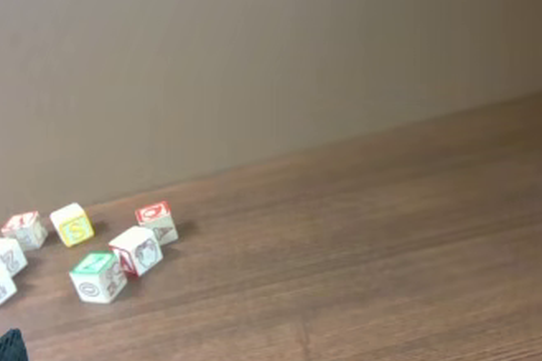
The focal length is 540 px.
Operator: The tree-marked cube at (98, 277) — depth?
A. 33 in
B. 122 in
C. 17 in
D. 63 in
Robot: C
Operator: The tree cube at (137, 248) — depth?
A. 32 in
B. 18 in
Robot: B
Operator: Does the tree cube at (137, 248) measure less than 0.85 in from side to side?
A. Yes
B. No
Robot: B
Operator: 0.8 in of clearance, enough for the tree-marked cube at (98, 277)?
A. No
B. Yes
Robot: A
